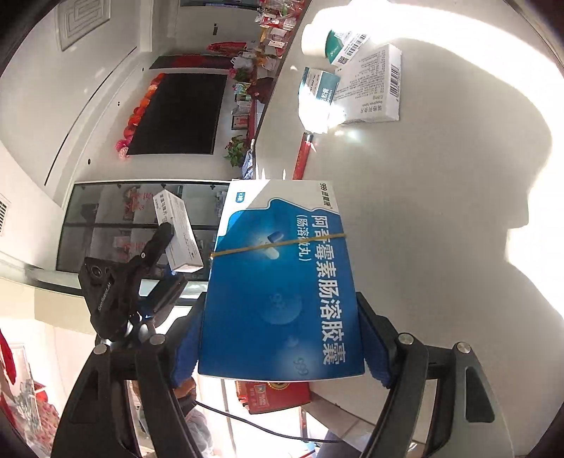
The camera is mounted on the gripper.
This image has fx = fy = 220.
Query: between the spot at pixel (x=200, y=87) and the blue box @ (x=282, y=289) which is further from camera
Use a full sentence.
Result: Looking at the spot at pixel (x=200, y=87) and the blue box @ (x=282, y=289), the one further back is the spot at pixel (x=200, y=87).
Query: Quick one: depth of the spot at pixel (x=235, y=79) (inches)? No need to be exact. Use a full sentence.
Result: The spot at pixel (x=235, y=79) sits 106in from the camera.
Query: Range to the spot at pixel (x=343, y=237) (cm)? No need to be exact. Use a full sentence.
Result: Looking through the camera, the spot at pixel (x=343, y=237) is about 13cm away.
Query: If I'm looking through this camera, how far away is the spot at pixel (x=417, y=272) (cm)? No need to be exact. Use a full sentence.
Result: The camera sees the spot at pixel (x=417, y=272) at a depth of 12cm.
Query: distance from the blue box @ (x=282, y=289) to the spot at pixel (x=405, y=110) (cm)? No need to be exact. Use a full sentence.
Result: distance from the blue box @ (x=282, y=289) to the spot at pixel (x=405, y=110) is roughly 15cm
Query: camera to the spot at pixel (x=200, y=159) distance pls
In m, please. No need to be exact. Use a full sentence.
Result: Along the camera's viewing axis, the spot at pixel (x=200, y=159) is 2.15m out.
